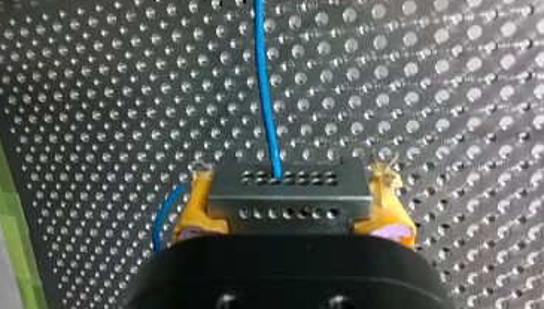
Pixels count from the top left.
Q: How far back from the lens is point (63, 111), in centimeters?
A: roughly 43.3 cm
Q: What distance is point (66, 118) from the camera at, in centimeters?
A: roughly 44.0 cm
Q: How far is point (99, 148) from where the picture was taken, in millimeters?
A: roughly 432 mm
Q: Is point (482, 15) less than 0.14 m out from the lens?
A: no
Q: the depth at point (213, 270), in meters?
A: roughly 0.081 m
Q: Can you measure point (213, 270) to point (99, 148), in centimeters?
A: roughly 38.5 cm
